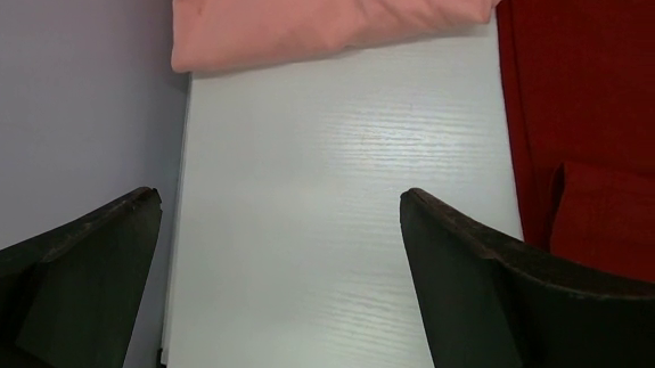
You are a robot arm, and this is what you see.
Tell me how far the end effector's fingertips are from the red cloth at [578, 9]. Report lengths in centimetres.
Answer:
25.4
